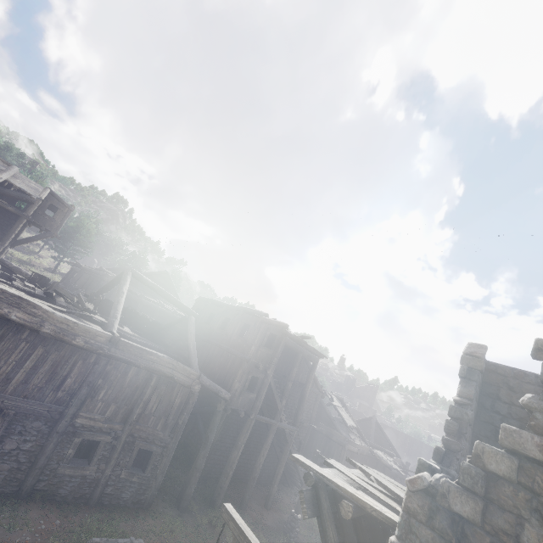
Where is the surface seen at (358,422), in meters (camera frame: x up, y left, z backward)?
(-20.89, -12.06, -37.66)

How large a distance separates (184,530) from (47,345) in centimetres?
1001

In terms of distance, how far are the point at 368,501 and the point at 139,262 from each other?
56559mm

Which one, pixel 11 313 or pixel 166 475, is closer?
pixel 11 313

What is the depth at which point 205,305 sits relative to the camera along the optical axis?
22.4 meters

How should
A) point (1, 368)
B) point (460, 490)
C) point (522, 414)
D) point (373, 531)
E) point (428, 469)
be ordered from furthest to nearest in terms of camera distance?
point (1, 368), point (522, 414), point (373, 531), point (428, 469), point (460, 490)

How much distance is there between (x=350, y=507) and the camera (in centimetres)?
542

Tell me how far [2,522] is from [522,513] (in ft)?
43.3

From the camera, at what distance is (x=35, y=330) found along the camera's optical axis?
9.59m

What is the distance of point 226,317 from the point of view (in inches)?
774

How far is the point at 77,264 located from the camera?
3027 cm

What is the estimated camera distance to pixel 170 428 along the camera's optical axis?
42.1ft

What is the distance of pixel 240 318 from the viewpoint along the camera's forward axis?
18.7 metres

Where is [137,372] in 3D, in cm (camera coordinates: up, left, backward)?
(-439, 587, -1184)

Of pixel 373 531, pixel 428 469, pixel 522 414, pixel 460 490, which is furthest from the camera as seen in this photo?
pixel 522 414

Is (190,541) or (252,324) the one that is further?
(252,324)

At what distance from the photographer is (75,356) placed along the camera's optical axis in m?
10.4

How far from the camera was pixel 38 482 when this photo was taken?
966 centimetres

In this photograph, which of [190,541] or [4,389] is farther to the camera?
[190,541]

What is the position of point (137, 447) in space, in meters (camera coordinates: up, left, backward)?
(-7.65, 5.81, -11.80)

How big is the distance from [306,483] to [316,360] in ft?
49.2

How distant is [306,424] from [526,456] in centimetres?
2128

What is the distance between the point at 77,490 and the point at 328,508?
1031 cm
